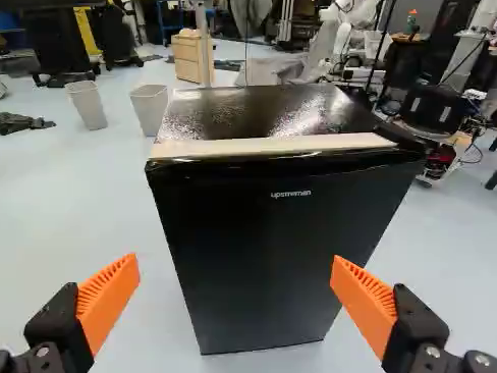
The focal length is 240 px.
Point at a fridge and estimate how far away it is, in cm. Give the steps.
Pixel: (279, 244)
Endpoints: (160, 223), (395, 212)
Size in the image = √((395 - 160)² + (223 - 212)²) = 235 px
Physical size ≈ 46.7 cm
Distance from the camera = focal length × physical size / size in the image = 240 × 46.7 / 235 = 47.7 cm
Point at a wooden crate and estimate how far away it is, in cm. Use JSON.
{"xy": [194, 57], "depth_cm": 327.0}
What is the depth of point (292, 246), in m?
0.526
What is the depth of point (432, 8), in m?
2.326
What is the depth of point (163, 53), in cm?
498.6
